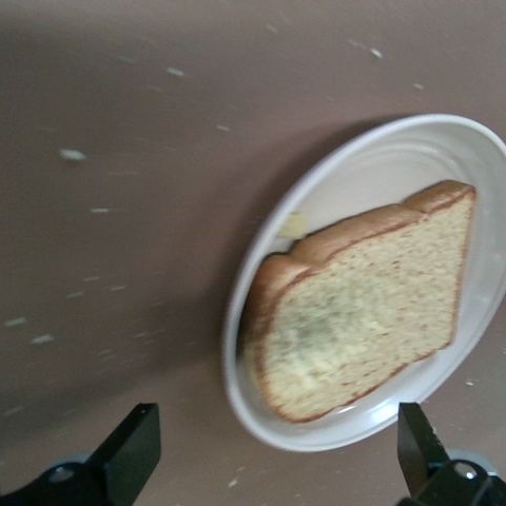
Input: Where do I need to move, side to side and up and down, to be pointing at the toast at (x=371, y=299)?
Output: Approximately 4.6 centimeters right and 3.4 centimeters up.
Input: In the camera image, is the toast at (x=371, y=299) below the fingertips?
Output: No.
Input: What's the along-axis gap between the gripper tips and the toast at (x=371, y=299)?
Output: 6.1 centimeters more.
